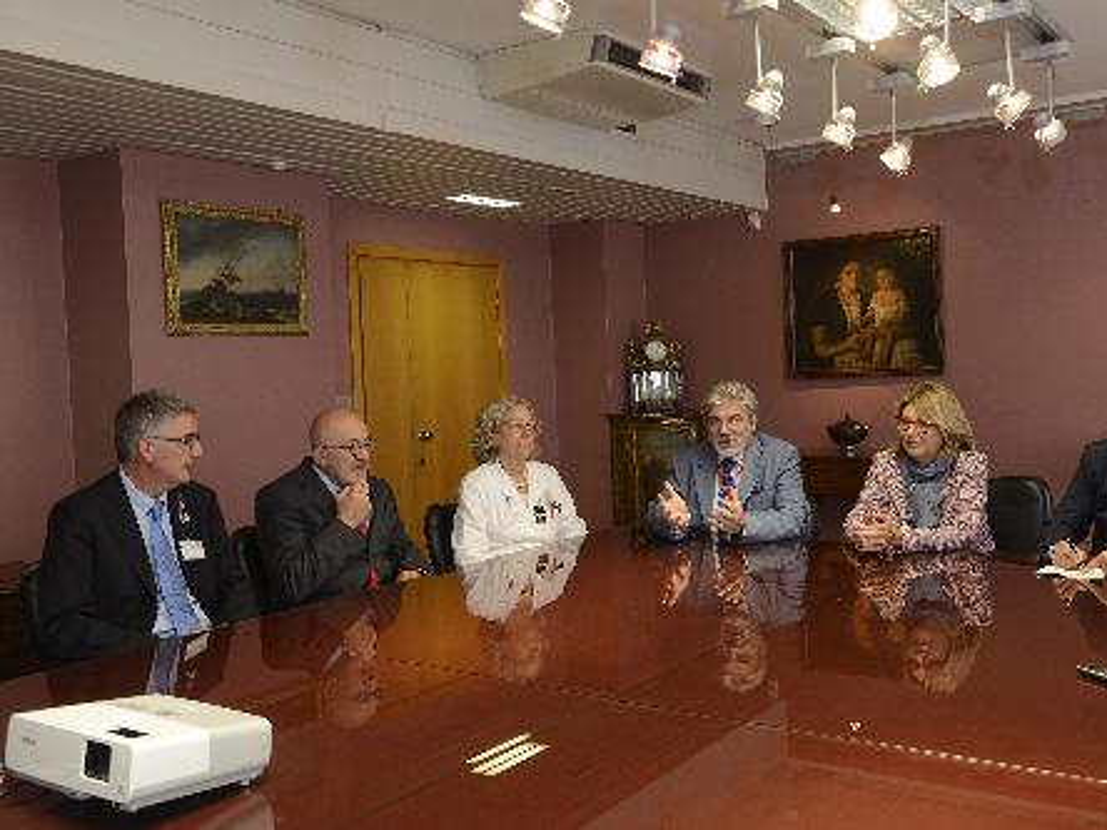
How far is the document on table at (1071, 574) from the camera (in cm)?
276.6
